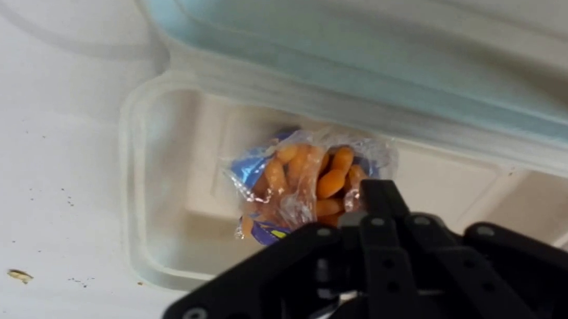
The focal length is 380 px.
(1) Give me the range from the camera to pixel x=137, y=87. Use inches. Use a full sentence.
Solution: From where the picture was taken, pixel x=137, y=87 is about 7.6 inches away.
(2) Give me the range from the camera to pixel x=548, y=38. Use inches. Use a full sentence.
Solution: From where the picture was taken, pixel x=548, y=38 is about 6.3 inches away.
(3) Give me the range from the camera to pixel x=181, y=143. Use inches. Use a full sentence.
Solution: From where the picture was taken, pixel x=181, y=143 is about 8.2 inches away.
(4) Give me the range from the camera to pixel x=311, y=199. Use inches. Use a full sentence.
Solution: From where the picture was taken, pixel x=311, y=199 is about 7.3 inches away.
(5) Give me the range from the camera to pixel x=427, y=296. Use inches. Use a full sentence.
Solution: From where the picture was taken, pixel x=427, y=296 is about 3.6 inches away.
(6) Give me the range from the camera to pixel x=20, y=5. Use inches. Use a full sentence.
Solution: From where the picture was taken, pixel x=20, y=5 is about 6.6 inches away.
